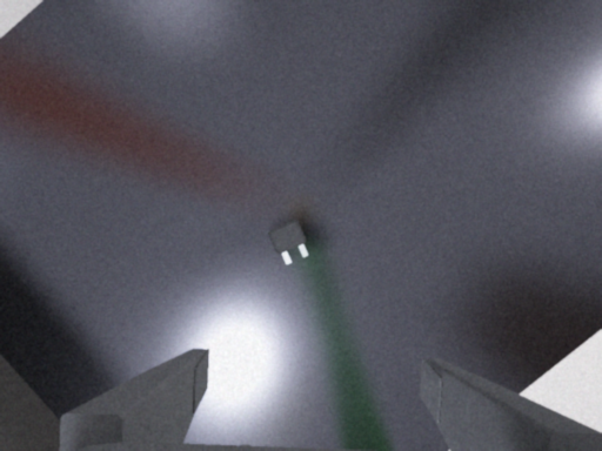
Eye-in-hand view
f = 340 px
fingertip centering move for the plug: 16 millimetres to the left; 31 millimetres up
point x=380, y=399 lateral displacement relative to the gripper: 100 millimetres to the right
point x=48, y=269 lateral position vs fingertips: 317 millimetres to the left
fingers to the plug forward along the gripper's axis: 271 millimetres
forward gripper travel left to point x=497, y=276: 291 millimetres
